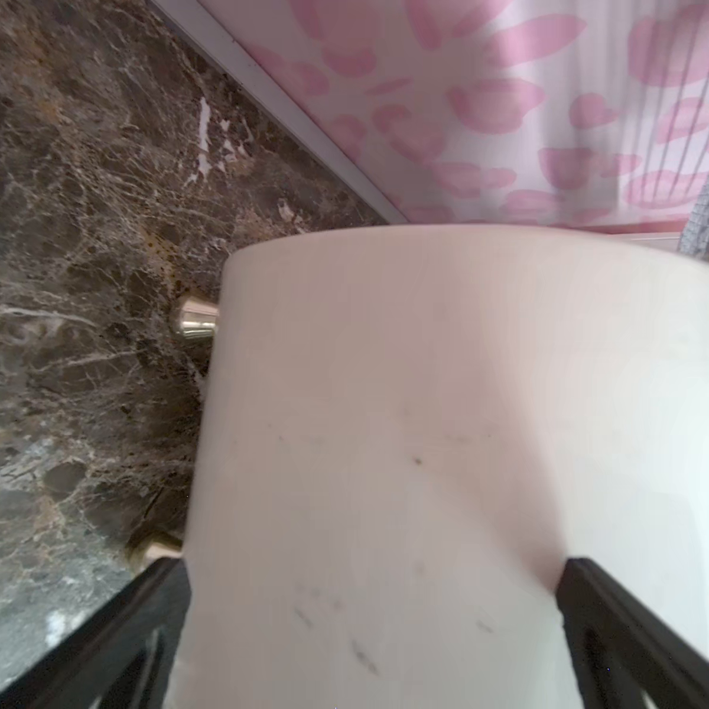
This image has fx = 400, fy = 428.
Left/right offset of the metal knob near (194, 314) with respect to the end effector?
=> Left by 10.3 centimeters
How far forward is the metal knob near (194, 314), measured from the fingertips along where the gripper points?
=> 15.2 centimeters
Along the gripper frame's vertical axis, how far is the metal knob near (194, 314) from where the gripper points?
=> Up by 0.4 centimeters
